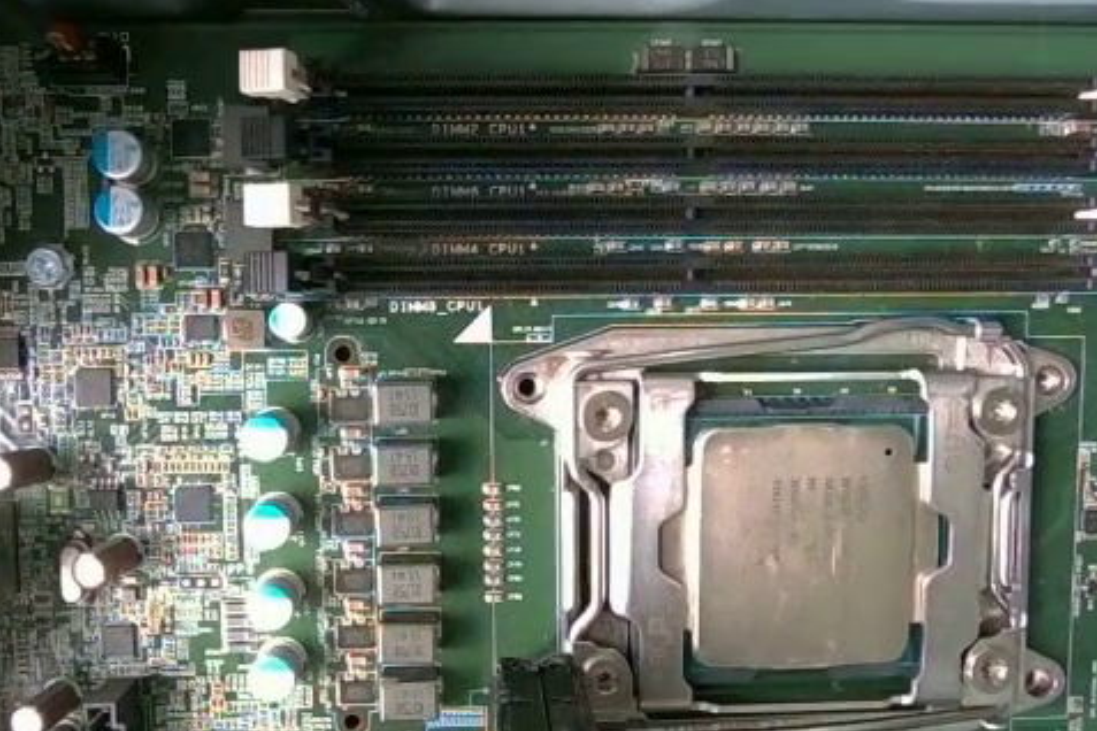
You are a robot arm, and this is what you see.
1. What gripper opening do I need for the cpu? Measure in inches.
1.6
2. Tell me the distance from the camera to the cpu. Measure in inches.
6.2
